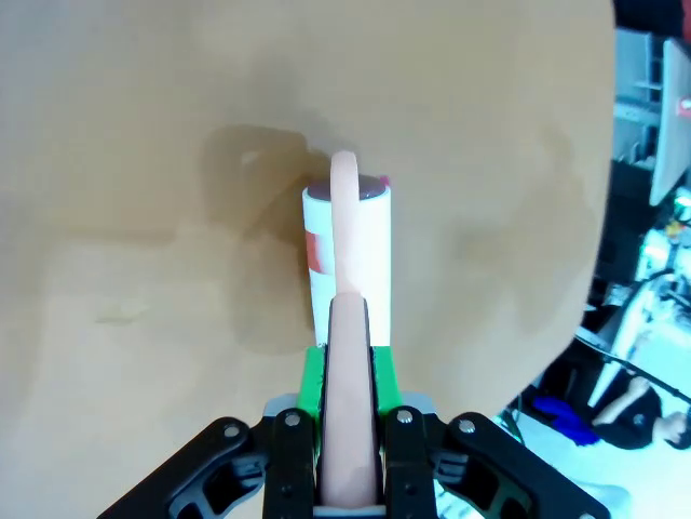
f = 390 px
Tell me the distance from the viewpoint to the spot at pixel [500, 201].
[a] 6.8 inches
[b] 12.7 inches
[c] 23.8 inches

[b] 12.7 inches

please estimate depth for the spot at pixel [255, 321]
[a] 8.6 inches
[b] 4.8 inches

[a] 8.6 inches

How far is it from the spot at pixel [500, 201] over to the spot at pixel [425, 435]?
[a] 34.3 inches
[b] 19.2 inches
[c] 61.1 inches
[d] 10.8 inches

[d] 10.8 inches

how far is the spot at pixel [187, 152] from the spot at pixel [538, 184] in real life
[a] 12.9 inches
[b] 25.5 inches

[a] 12.9 inches

Check whether the distance from the camera to the spot at pixel [425, 435] exceeds 9 inches.
[a] Yes
[b] No

[b] No

What distance separates the spot at pixel [187, 152] from the camera?
[a] 3.3 inches
[b] 6.5 inches

[b] 6.5 inches

Give the depth of the spot at pixel [500, 55] relative to the camera.
[a] 2.4 inches
[b] 4.9 inches
[c] 10.3 inches
[d] 1.1 inches

[c] 10.3 inches

Which one is more distant from the lens: the spot at pixel [174, 167] or the spot at pixel [538, 184]?
[a] the spot at pixel [174, 167]
[b] the spot at pixel [538, 184]

[b] the spot at pixel [538, 184]

